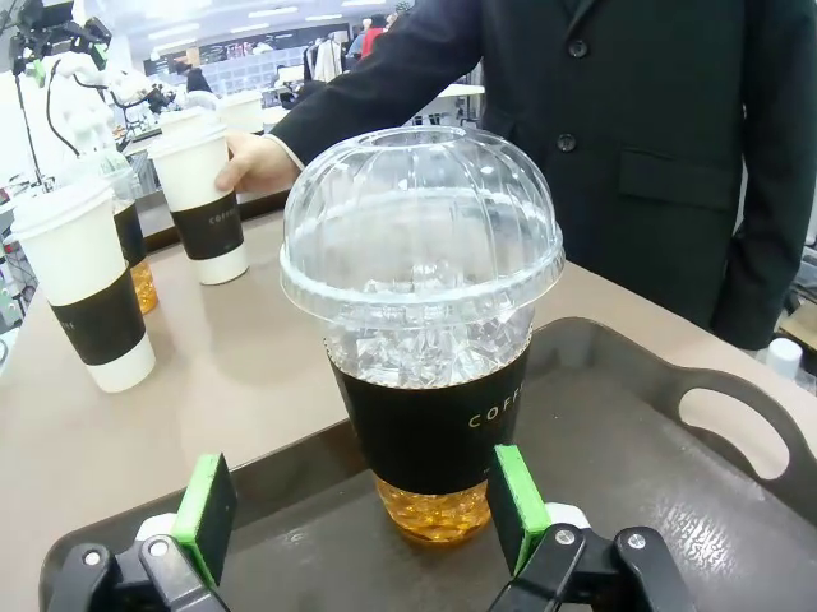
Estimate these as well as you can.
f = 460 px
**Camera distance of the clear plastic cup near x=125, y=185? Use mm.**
379 mm

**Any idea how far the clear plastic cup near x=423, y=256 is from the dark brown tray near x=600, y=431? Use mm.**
197 mm

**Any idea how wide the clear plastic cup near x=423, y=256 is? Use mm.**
79 mm

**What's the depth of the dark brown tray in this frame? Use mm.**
257 mm

